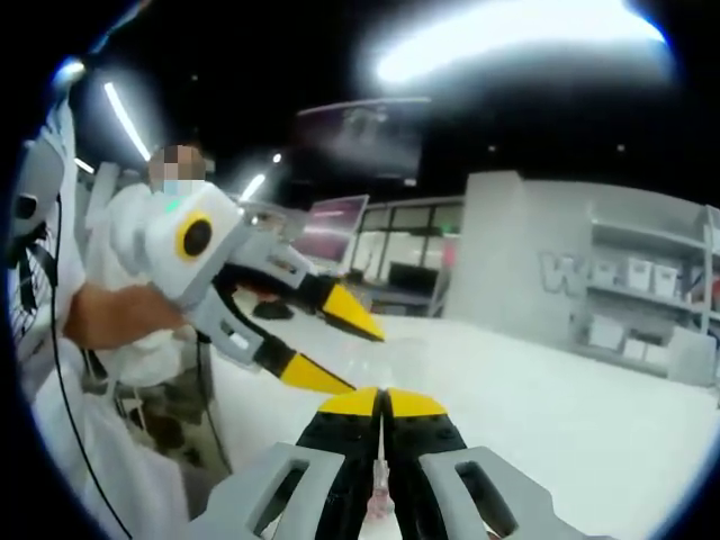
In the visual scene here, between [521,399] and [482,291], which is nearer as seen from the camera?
[521,399]

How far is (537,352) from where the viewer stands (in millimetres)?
753

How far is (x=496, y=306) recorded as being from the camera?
101.94 inches

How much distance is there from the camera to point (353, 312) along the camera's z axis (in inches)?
5.80

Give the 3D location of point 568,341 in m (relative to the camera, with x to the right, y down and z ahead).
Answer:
(2.076, 0.678, 1.876)

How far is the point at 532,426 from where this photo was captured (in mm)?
223

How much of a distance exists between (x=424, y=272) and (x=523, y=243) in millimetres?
1346

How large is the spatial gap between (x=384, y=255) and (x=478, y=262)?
85.32 inches

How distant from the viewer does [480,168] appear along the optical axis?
2847 mm

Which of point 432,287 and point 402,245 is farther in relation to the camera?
point 402,245

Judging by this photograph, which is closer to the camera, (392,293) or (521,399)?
(521,399)

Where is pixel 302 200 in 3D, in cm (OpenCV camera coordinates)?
(-167.6, -176.4, 501.2)

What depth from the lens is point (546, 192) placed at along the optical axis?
2.271 m

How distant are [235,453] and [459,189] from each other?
4.008 m

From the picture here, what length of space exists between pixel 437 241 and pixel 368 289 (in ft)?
6.520

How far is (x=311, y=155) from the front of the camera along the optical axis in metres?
0.784

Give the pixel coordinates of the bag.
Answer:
(380,495)

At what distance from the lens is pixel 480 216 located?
2.821 meters
